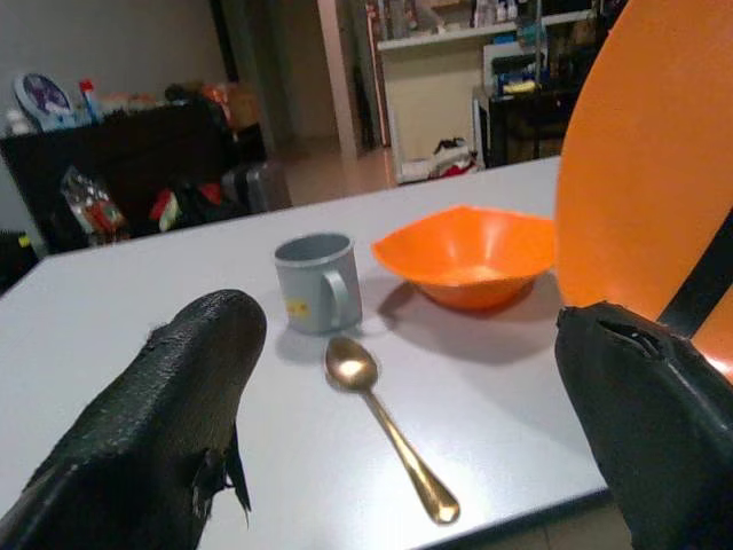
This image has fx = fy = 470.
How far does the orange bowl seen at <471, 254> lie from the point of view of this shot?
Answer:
About 52.6 cm
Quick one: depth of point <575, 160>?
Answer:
About 27.2 cm
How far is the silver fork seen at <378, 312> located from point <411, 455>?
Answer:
I can't find the silver fork in this picture.
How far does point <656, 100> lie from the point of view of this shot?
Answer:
About 24.0 cm
